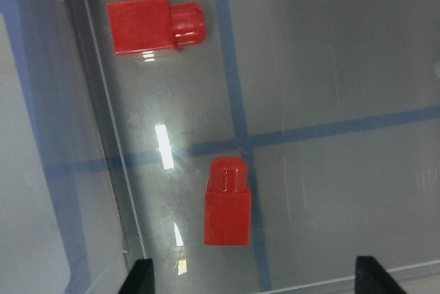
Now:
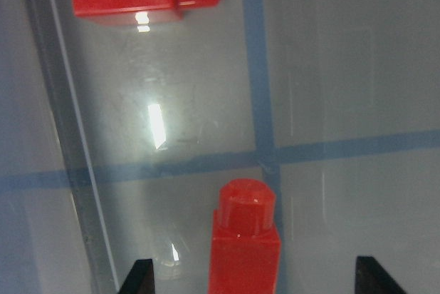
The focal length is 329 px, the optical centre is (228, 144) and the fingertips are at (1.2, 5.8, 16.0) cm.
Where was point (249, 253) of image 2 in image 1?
[230, 202]
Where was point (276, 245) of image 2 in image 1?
[248, 195]
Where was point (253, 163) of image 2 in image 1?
[234, 148]
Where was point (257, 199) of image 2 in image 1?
[235, 167]
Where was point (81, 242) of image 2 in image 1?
[116, 210]
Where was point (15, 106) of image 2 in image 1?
[70, 113]
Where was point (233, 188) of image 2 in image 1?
[218, 161]
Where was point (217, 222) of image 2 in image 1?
[209, 185]
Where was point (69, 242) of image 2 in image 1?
[107, 210]
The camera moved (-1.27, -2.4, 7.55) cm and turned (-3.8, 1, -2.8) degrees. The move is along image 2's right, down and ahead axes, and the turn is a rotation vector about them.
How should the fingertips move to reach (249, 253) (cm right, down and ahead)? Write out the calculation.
Same point in image 1: (230, 202)
Lens distortion: small
Corrected for the turn = (230, 202) rotated by (3.8, -1, 2.8) degrees = (222, 180)
Disparity in y = 180 - 253 = -73 px
Pixels from centre = 180 - 144 = 36 px
Depth = (focal length * move down - pixels from centre * move ahead) / disparity = (329 * (-2.4) - 36 * 7.55) / (-73) = (-789.6 - 271.8) / (-73) = -1061.4 / (-73) = 14.5 cm
Right of the camera = (x - centre x) * depth / focal length = (249 - 228) * 14.5 / 329 = 0.9 cm
Down from the camera = (y - centre y) * depth / focal length = (253 - 144) * 14.5 / 329 = 4.8 cm
From the fingertips = (right, down, depth) - fingertips = (0.9, 4.8, 14.5) - (1.2, 5.8, 16.0) = (-0.3, -1.0, -1.5) cm
Between the fingers? maybe
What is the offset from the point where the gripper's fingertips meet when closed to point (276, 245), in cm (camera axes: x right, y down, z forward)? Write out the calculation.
Same point in image 1: (248, 195)
Lens distortion: small
Corrected for the turn = (248, 195) rotated by (3.8, -1, 2.8) degrees = (240, 174)
Disparity in y = 174 - 245 = -71 px
Pixels from centre = 174 - 144 = 30 px
Depth = (focal length * move down - pixels from centre * move ahead) / disparity = (329 * (-2.4) - 30 * 7.55) / (-71) = (-789.6 - 226.5) / (-71) = -1016.1 / (-71) = 14.3 cm
Right of the camera = (x - centre x) * depth / focal length = (276 - 228) * 14.3 / 329 = 2.1 cm
Down from the camera = (y - centre y) * depth / focal length = (245 - 144) * 14.3 / 329 = 4.4 cm
From the fingertips = (right, down, depth) - fingertips = (2.1, 4.4, 14.3) - (1.2, 5.8, 16.0) = (0.9, -1.4, -1.7) cm
Between the fingers? maybe
